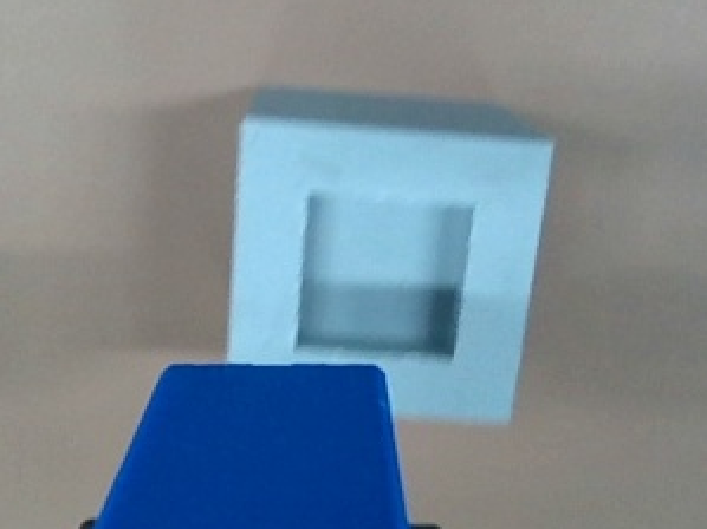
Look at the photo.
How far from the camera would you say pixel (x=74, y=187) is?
around 341 mm

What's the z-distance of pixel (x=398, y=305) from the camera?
around 290 mm

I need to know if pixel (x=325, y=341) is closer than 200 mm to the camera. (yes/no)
no

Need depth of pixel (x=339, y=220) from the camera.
around 277 mm

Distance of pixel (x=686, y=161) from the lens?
around 351 mm

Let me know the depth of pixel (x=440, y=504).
around 393 mm

